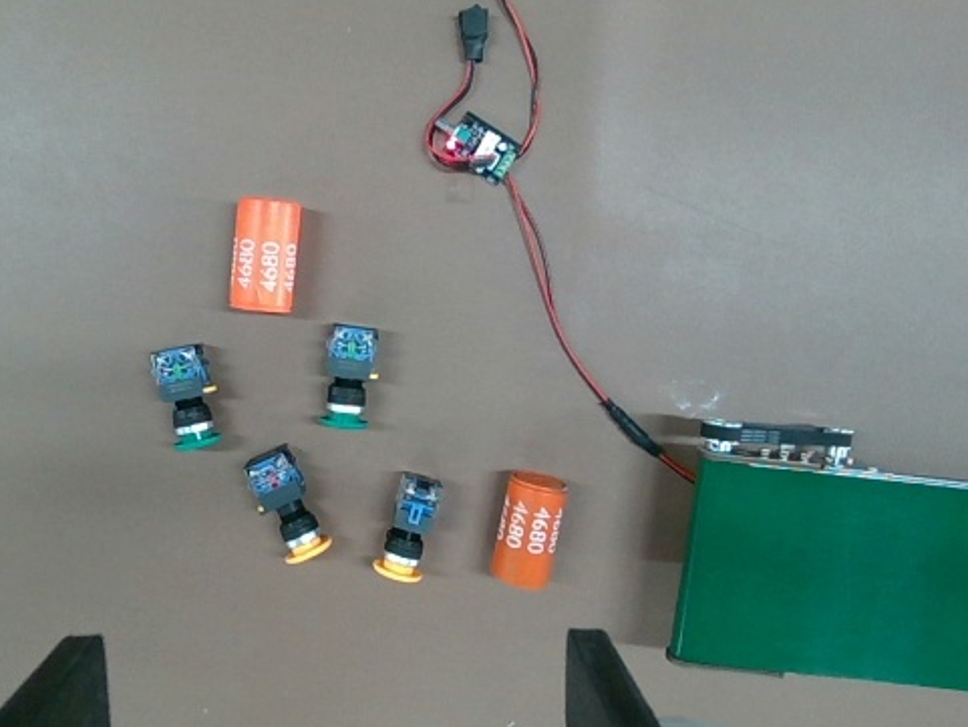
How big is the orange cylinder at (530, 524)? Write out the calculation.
Real size ≈ 8.5 cm
Endpoints: (518, 587), (540, 474)
Apparent size = sqrt((540 - 518)^2 + (587 - 474)^2) = 115 px
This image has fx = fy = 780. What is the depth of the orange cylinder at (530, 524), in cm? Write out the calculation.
Depth = focal length * real size / apparent size = 780 * 8.5 / 115 = 57.7 cm
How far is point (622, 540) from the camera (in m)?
0.621
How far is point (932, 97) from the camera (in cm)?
57.9
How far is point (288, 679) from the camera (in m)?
0.635
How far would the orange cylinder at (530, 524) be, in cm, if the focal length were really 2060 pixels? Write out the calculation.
Depth = focal length * real size / apparent size = 2060 * 8.5 / 115 = 152.3 cm
